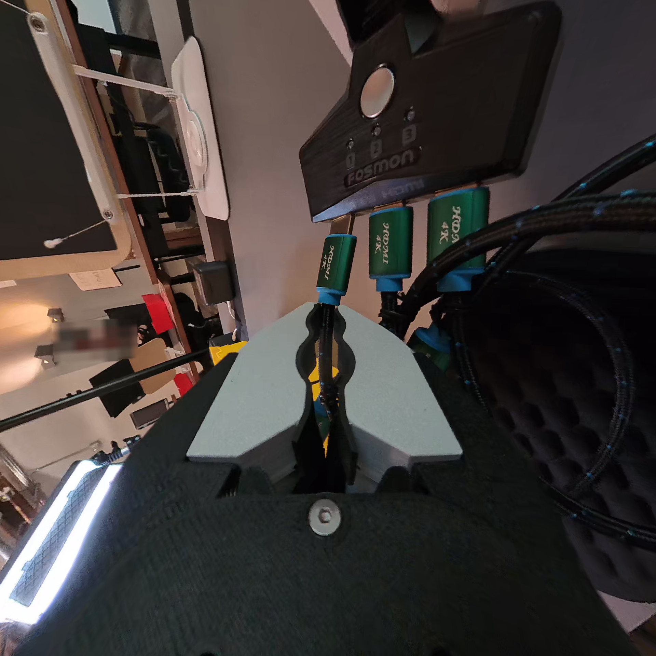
Which is farther out, the black HDMI switch @ (419, 120) or the spot at (78, 589)?
=> the black HDMI switch @ (419, 120)
Which is farther out, the spot at (99, 213) or the green plug @ (335, 262)?
=> the spot at (99, 213)
Which is farther out, the spot at (102, 562) or the spot at (18, 345)?
=> the spot at (18, 345)
Which is farther out, the spot at (588, 65) or the spot at (26, 464)?
=> the spot at (26, 464)
depth from camera for the spot at (642, 57)
Say it as you would aloud.
=> four inches
